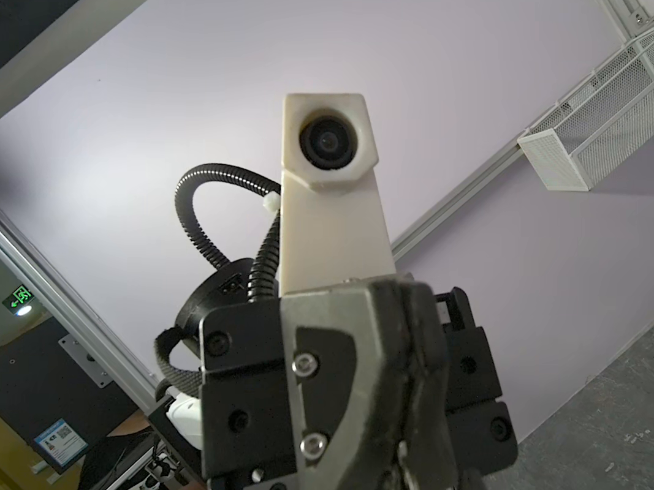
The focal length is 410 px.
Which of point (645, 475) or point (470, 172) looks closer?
point (645, 475)

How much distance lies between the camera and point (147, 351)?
2.614ft

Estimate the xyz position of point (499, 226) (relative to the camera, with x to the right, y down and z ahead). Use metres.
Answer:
(0.308, -0.031, 0.686)

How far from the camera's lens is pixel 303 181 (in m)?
0.160

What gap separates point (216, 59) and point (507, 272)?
0.594m

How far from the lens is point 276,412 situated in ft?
0.460

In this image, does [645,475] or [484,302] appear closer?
[645,475]

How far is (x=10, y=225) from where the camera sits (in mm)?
801

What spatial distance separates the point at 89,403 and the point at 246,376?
873 mm

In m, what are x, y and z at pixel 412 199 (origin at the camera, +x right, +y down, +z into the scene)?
(0.153, -0.074, 0.709)

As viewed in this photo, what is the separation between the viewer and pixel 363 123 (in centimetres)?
15.9

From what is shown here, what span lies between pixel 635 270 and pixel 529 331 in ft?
0.743

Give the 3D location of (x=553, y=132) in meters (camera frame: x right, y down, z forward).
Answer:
(0.321, -0.151, 0.532)

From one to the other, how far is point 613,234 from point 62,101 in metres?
0.951

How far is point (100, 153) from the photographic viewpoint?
782mm

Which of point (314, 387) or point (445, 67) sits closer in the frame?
point (314, 387)

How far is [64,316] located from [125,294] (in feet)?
0.292

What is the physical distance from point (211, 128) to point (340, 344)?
0.685 meters

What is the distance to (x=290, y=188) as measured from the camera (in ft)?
0.538

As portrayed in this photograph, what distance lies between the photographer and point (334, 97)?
6.35 inches

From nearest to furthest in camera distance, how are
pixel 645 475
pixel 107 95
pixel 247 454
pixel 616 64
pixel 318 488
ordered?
pixel 318 488 < pixel 247 454 < pixel 645 475 < pixel 616 64 < pixel 107 95

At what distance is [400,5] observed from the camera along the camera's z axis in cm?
69.4

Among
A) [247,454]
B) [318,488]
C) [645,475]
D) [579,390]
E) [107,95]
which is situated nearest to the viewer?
[318,488]
